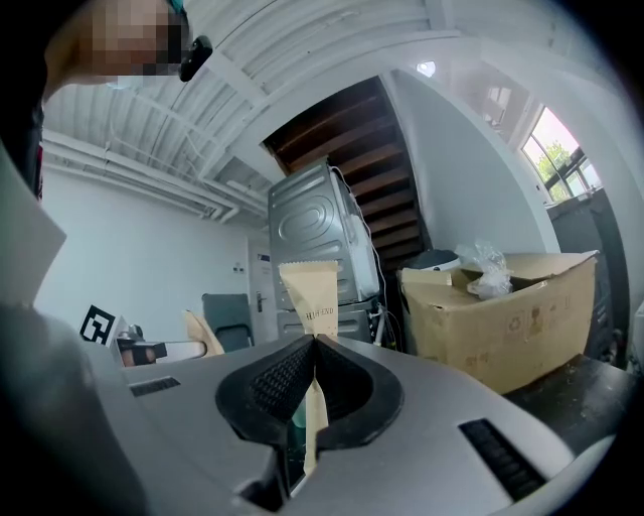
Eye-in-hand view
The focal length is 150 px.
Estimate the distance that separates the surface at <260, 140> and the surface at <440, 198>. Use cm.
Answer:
around 179.1 cm
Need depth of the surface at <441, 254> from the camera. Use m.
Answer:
around 0.975 m
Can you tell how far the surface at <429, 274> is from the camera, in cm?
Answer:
around 66.9 cm
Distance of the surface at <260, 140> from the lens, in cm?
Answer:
around 117.0 cm
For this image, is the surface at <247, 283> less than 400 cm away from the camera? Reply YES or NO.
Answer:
YES
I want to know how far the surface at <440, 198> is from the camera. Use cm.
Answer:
around 117.7 cm
